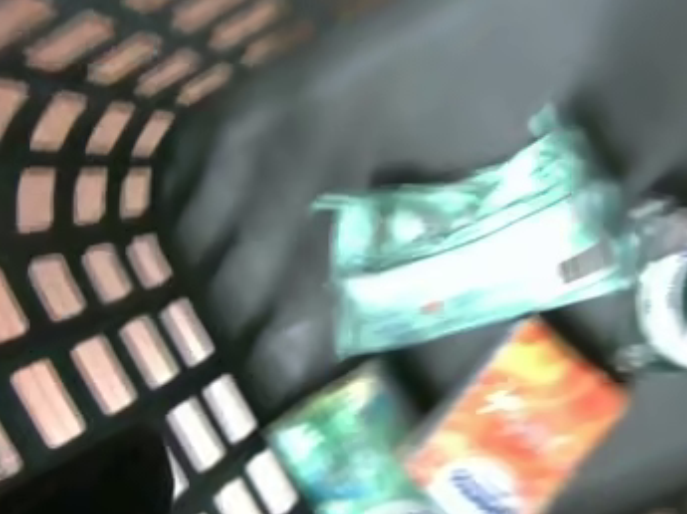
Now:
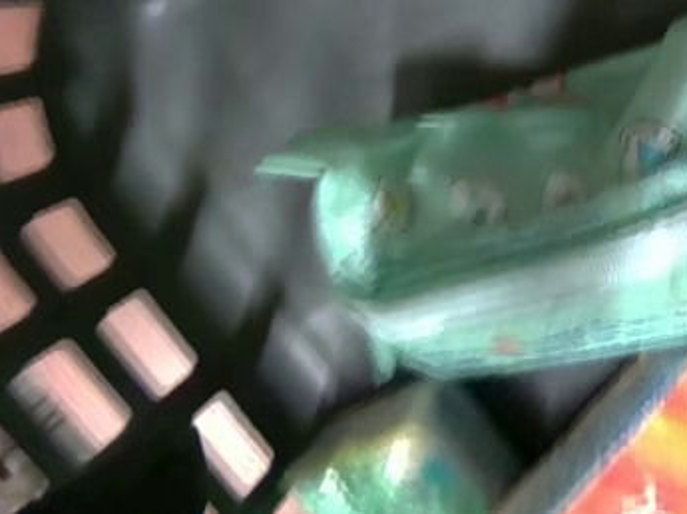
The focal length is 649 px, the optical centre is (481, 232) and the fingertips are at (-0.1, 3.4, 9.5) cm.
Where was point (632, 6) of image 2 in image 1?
[497, 150]
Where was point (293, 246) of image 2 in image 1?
[287, 279]
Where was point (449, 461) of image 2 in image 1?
[387, 399]
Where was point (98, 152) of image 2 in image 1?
[170, 211]
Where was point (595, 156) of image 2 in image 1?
[482, 206]
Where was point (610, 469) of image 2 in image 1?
[484, 374]
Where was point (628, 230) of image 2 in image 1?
[497, 234]
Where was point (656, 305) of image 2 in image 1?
[509, 272]
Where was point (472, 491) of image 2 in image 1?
[397, 423]
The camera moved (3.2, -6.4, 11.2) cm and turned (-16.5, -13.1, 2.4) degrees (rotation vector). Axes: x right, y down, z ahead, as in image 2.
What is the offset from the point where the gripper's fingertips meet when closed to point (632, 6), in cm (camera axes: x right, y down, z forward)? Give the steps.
Match in image 1: (497, 150)
Lens distortion: small
Without the rotation = (497, 150) rotated by (16.5, 13.1, -2.4) degrees = (650, -64)
Disparity in y = -64 − 6 = -70 px
Pixels from centre = -64 − 232 = -296 px
Depth = (focal length × move down − pixels from centre × move ahead) / disparity = (649 × (-6.4) − (-296) × 11.2) / (-70) = (-4153.6 − (-3315.2)) / (-70) = -838.4 / (-70) = 12.0 cm
Right of the camera = (x − centre x) × depth / focal length = (632 − 481) × 12.0 / 649 = 2.8 cm
Down from the camera = (y − centre y) × depth / focal length = (6 − 232) × 12.0 / 649 = -4.2 cm
Offset = (right, down, depth) − fingertips = (2.8, -4.2, 12.0) − (-0.1, 3.4, 9.5) = (2.9, -7.6, 2.5) cm
Would the fingertips close on that exact spot? no
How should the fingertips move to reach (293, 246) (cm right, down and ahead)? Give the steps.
Match in image 1: (287, 279)
Lens distortion: small
Without the rotation = (287, 279) rotated by (16.5, 13.1, -2.4) degrees = (438, 96)
Disparity in y = 96 − 246 = -150 px
Pixels from centre = 96 − 232 = -136 px
Depth = (focal length × move down − pixels from centre × move ahead) / disparity = (649 × (-6.4) − (-136) × 11.2) / (-150) = (-4153.6 − (-1523.2)) / (-150) = -2630.4 / (-150) = 17.5 cm
Right of the camera = (x − centre x) × depth / focal length = (293 − 481) × 17.5 / 649 = -5.1 cm
Down from the camera = (y − centre y) × depth / focal length = (246 − 232) × 17.5 / 649 = 0.4 cm
Offset = (right, down, depth) − fingertips = (-5.1, 0.4, 17.5) − (-0.1, 3.4, 9.5) = (-5.0, -3.0, 8.0) cm
Would the fingertips close on that exact spot? no
